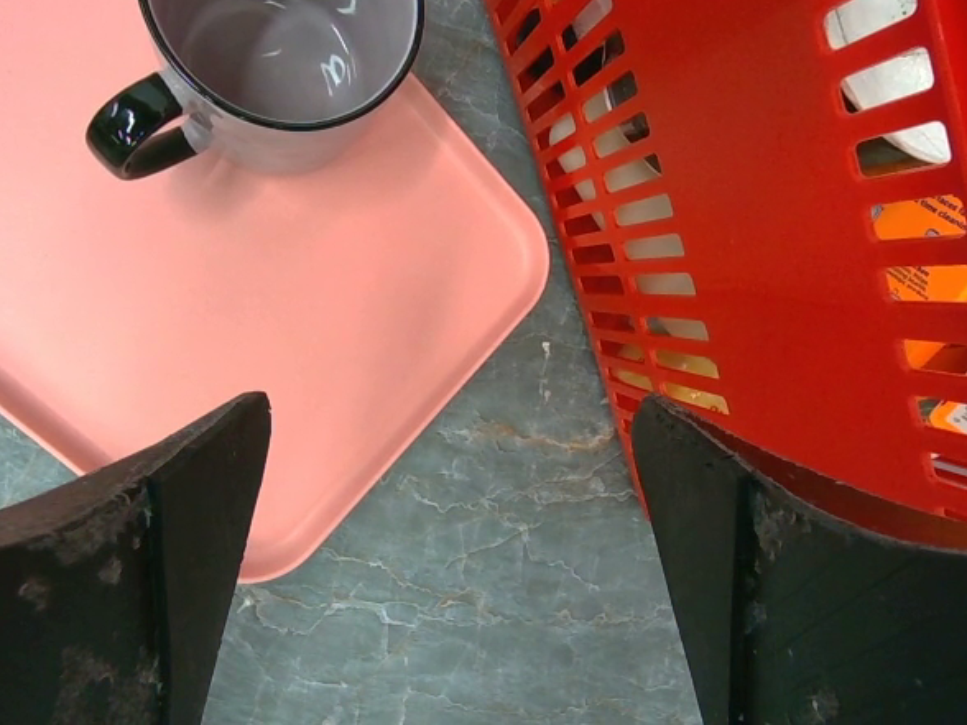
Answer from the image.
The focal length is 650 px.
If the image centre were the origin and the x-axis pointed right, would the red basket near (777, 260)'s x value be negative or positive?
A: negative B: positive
B: positive
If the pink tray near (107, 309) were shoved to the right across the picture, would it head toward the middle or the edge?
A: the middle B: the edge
A: the middle
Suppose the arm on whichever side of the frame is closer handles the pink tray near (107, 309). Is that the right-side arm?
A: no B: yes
A: no
